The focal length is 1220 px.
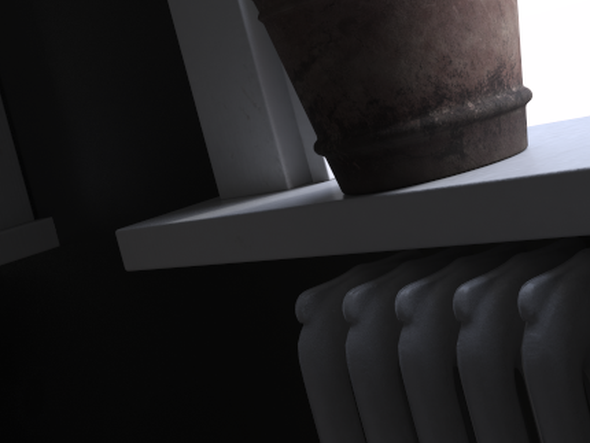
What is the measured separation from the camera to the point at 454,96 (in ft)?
4.53

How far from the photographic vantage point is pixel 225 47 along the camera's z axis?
5.96 feet

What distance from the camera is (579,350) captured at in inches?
46.8

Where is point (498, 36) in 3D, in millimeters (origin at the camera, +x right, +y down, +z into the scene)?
(236, -215, 1401)

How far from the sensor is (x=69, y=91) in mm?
2492

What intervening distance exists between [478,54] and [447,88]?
0.18ft

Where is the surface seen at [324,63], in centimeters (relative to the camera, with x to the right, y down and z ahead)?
(3, -18, 140)

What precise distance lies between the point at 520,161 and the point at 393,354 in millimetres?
261

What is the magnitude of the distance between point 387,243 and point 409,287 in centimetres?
11

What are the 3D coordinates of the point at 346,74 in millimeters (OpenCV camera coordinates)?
(59, -169, 1388)

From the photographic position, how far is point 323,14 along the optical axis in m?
1.37

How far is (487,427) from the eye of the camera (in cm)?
125

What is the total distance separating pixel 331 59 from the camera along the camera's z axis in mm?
1390

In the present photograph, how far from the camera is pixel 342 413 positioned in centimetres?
146

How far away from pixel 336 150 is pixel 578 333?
38cm

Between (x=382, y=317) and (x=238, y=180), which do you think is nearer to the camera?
(x=382, y=317)

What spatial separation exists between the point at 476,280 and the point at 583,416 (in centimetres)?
17

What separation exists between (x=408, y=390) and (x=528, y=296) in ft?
0.67

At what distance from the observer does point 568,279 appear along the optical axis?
3.95ft
